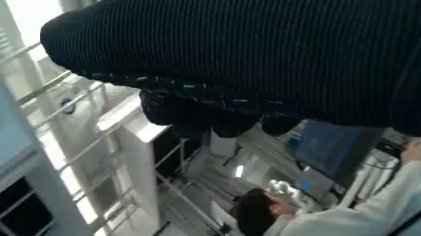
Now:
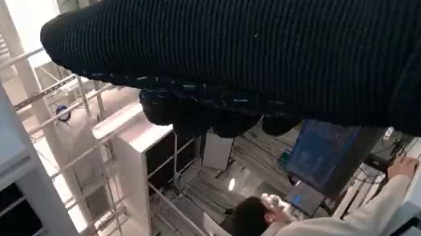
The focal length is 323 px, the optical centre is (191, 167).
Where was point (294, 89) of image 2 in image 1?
on the gripper
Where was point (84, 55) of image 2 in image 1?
on the gripper
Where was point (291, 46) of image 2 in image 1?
on the gripper
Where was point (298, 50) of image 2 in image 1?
on the gripper
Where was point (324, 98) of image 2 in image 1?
on the gripper
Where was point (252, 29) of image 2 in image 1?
on the gripper
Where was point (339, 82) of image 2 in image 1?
on the gripper
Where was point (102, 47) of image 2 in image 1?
on the gripper
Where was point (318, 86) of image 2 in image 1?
on the gripper
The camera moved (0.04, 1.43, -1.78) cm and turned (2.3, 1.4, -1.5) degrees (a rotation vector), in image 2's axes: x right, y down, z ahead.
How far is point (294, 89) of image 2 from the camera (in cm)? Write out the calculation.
In image 1: it moves with the camera, so can't triangulate
Depth by eye ≈ 6.2 cm
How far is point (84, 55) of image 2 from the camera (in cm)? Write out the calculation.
In image 1: it moves with the camera, so can't triangulate
Depth by eye ≈ 8.0 cm
